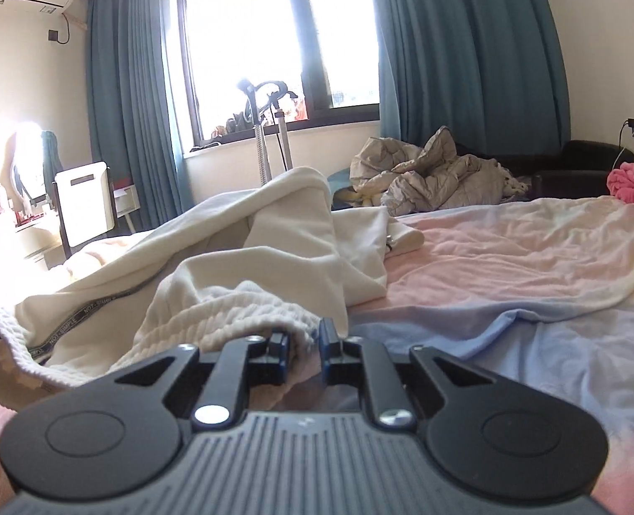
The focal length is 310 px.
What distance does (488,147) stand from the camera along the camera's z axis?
144.3 centimetres

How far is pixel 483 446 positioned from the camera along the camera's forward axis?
0.044 meters

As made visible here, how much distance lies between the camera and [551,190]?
86.8cm

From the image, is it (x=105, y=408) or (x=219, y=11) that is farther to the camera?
(x=219, y=11)

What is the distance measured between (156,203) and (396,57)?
5.262ft

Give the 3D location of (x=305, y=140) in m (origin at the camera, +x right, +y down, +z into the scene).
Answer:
(-0.062, -0.639, 1.631)

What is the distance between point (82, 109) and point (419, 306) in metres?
2.276

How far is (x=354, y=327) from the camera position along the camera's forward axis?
0.298 meters

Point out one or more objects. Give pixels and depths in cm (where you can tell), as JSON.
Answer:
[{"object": "grey crumpled quilt", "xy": [436, 183], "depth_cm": 110.5}, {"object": "ribbed hem", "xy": [236, 312]}]

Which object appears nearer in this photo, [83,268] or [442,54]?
[83,268]

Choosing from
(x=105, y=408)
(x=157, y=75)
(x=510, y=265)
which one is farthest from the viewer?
(x=157, y=75)

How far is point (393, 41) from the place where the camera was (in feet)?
4.192

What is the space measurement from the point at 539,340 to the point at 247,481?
0.273 meters

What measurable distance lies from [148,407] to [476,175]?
126.0 cm

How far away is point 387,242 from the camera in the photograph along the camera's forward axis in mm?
444

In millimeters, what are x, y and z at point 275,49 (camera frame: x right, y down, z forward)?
(-239, -1269, 1593)

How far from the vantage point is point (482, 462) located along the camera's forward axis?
4.0 cm

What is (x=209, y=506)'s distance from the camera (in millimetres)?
33
